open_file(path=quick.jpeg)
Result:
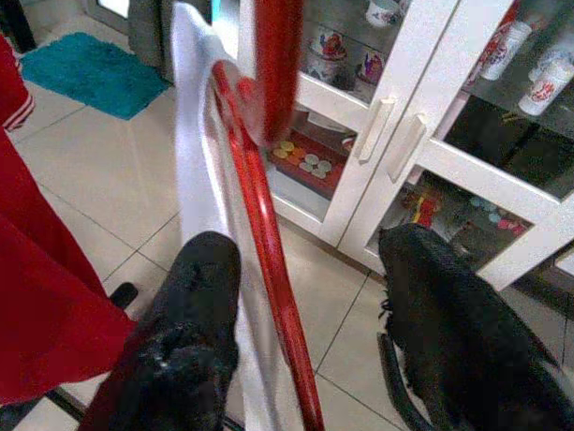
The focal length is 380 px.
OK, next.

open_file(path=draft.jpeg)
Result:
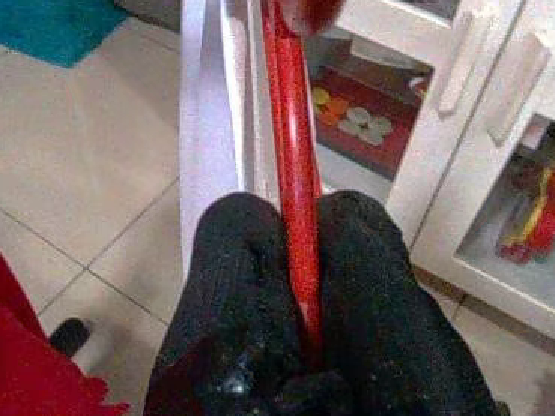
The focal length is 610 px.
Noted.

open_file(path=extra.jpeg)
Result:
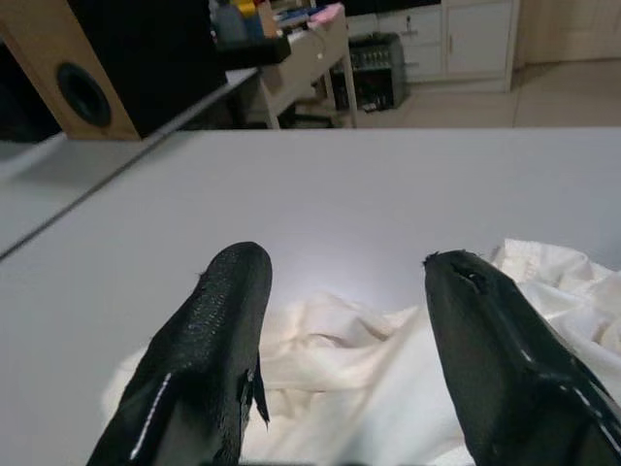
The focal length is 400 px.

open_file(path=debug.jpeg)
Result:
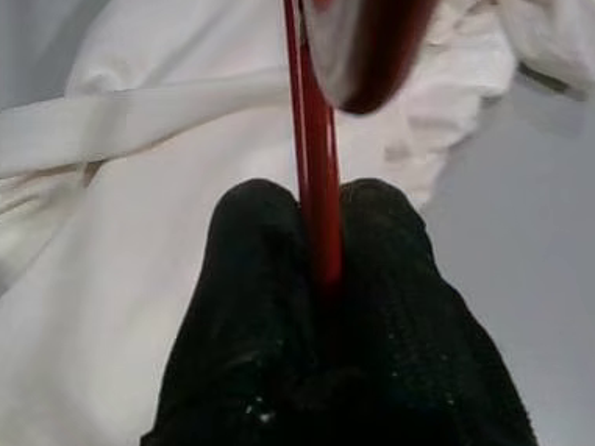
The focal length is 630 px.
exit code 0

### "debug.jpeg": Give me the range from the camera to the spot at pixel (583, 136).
33.0 cm

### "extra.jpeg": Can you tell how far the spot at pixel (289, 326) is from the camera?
28.2 cm

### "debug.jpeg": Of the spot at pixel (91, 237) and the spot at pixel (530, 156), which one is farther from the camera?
The spot at pixel (530, 156)

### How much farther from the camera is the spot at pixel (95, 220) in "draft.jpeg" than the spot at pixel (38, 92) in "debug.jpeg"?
84.0 cm

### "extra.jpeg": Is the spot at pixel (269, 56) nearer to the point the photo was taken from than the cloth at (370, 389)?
No

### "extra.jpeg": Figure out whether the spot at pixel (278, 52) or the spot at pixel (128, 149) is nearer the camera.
The spot at pixel (128, 149)

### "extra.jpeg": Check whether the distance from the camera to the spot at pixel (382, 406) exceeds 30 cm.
No

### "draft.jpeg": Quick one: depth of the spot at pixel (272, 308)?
7.2 cm

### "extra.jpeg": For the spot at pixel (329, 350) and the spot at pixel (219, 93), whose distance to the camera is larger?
The spot at pixel (219, 93)

